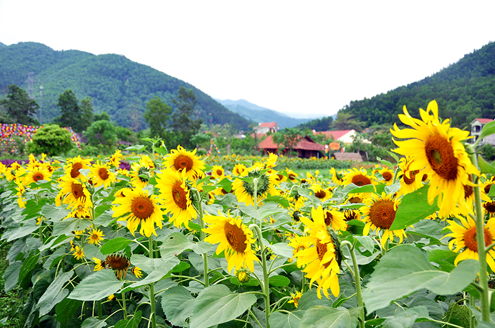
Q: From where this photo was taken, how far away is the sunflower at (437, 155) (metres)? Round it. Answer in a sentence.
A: Seen from the camera, the sunflower at (437, 155) lies at a depth of 0.65 m.
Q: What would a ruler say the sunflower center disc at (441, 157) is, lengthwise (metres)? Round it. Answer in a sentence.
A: Taking its longest dimension, the sunflower center disc at (441, 157) measures about 0.09 m.
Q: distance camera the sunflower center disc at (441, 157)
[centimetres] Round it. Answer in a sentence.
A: Looking through the camera, the sunflower center disc at (441, 157) is about 64 cm away.
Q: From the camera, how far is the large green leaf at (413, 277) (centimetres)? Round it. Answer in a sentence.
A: From where the picture was taken, the large green leaf at (413, 277) is about 59 cm away.
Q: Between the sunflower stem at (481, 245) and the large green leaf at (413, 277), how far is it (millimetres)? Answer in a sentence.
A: The Euclidean distance from the large green leaf at (413, 277) to the sunflower stem at (481, 245) measures 128 mm.
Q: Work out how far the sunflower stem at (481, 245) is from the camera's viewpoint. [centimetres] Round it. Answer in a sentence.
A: The sunflower stem at (481, 245) lies at roughly 59 cm from the camera.
